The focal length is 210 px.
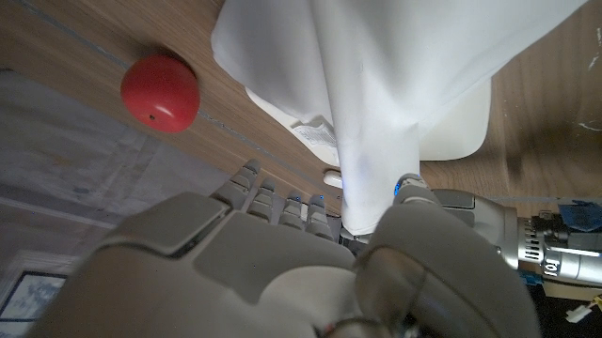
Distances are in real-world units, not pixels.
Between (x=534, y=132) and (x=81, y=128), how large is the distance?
0.713 m

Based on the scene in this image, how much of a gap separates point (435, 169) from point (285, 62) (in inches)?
10.73

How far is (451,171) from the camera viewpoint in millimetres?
321

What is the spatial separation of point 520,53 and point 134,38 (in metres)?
0.354

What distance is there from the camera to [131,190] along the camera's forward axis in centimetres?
45.9

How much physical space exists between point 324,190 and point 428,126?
359 mm

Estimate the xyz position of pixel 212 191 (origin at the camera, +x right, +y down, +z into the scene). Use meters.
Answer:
(-0.260, 0.038, 0.584)

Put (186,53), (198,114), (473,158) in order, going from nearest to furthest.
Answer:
(186,53) → (473,158) → (198,114)

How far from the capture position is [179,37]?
20.9 centimetres

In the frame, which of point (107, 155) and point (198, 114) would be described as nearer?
point (198, 114)

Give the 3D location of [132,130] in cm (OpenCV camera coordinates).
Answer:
(-39.2, -9.5, 47.3)

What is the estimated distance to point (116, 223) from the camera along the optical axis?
1.428ft

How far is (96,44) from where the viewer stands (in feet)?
0.821

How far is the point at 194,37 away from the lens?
0.205 m

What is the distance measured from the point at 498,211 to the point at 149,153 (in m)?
0.642

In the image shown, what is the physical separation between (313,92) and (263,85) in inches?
2.11

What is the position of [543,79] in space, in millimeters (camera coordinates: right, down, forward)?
(186, -70, 163)

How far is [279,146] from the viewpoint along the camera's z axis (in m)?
0.385

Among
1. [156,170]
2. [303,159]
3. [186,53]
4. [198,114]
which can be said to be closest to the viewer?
[186,53]

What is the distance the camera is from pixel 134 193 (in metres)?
0.463

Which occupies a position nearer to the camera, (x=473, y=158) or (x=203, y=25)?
(x=203, y=25)

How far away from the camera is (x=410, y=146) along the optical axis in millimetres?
221
